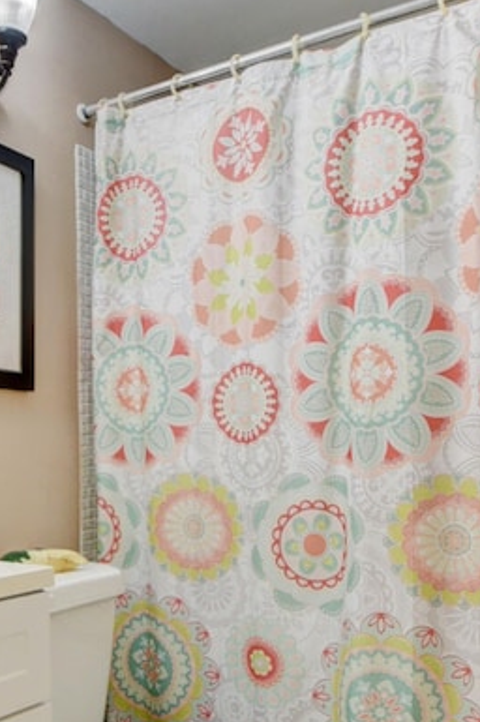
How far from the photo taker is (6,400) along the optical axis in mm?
1770

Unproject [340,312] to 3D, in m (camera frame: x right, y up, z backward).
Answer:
(0.20, 0.09, -1.71)

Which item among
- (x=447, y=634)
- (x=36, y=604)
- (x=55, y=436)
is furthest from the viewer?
(x=55, y=436)

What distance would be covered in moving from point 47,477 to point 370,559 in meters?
0.79

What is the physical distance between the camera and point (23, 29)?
169cm

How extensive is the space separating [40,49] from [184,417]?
3.10 feet

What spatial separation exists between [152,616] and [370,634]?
53cm

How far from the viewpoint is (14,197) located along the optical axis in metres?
1.83

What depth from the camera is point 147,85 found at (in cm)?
236

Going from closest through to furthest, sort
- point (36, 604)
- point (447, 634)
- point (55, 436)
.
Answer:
point (36, 604) → point (447, 634) → point (55, 436)

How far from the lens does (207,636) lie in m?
1.75

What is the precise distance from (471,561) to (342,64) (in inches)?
40.7

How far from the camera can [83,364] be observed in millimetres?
1996

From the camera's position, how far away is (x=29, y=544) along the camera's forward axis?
5.85 feet

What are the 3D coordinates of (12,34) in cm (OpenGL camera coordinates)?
(-47, 65, -167)

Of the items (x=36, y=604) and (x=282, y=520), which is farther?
(x=282, y=520)

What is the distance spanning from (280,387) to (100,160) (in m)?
0.76

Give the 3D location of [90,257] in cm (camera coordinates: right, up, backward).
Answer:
(-39, 25, -204)

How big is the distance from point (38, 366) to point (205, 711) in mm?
906

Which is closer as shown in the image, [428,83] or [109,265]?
[428,83]

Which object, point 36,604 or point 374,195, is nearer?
point 36,604

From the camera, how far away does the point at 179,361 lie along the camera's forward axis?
6.12ft

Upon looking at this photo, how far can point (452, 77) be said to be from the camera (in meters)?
1.66
